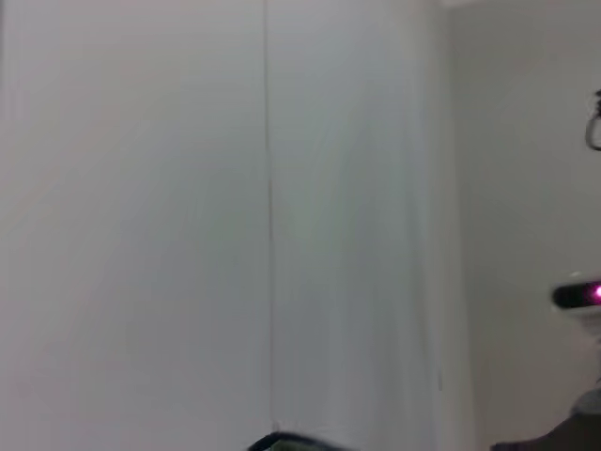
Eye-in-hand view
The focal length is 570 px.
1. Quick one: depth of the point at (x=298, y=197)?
78.5 centimetres
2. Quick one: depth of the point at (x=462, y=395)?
146.7 centimetres
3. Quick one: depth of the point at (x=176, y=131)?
57.0 centimetres
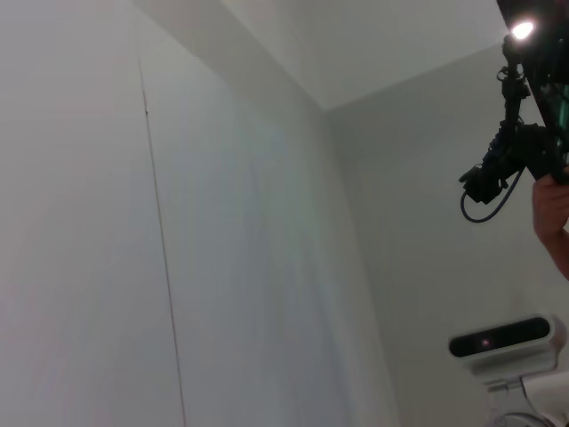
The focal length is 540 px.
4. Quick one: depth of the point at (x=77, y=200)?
67.1 centimetres
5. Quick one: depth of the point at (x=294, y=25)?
199.6 centimetres
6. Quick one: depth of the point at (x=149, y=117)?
88.6 centimetres
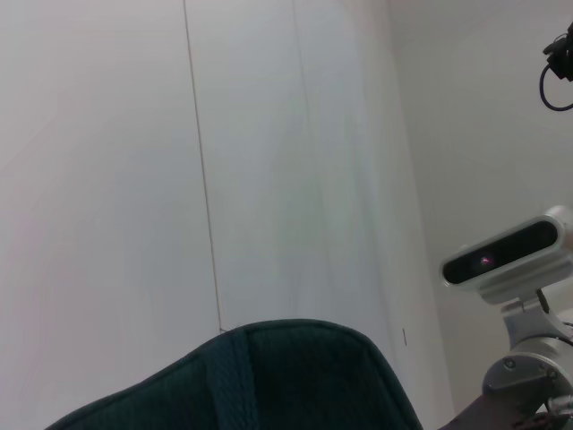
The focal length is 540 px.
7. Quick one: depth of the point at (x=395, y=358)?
123.3 centimetres
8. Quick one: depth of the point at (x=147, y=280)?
60.4 centimetres
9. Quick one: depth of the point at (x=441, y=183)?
167.0 centimetres
